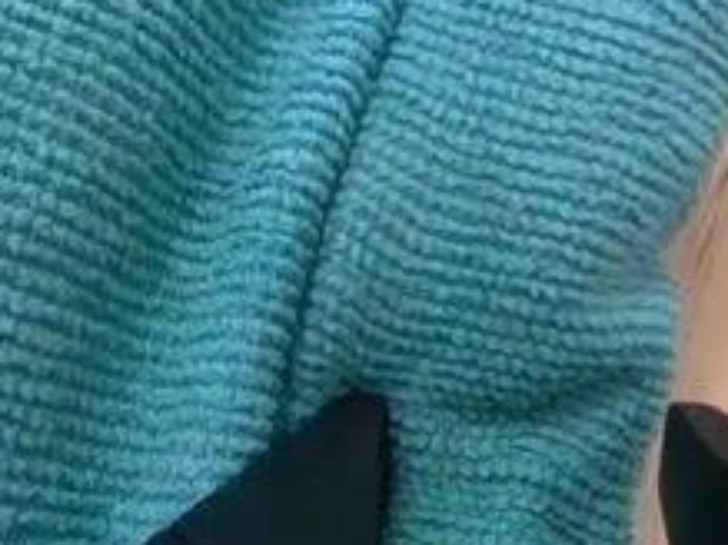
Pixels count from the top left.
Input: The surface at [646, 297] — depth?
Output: 11.0 centimetres
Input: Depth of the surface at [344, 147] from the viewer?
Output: 10.7 centimetres
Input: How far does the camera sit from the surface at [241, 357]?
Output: 10.1 centimetres
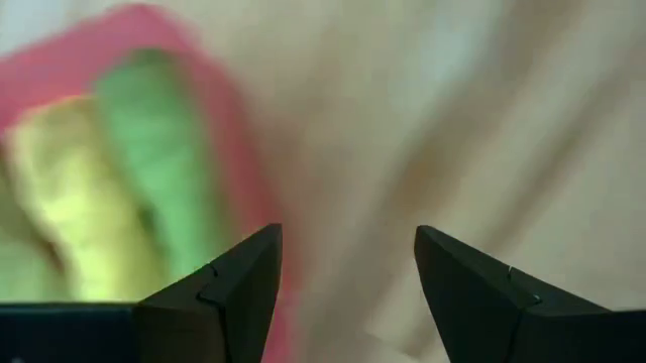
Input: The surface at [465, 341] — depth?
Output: 7.7 centimetres
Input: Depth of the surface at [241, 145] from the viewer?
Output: 21.1 centimetres
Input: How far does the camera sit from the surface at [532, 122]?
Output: 19.3 centimetres
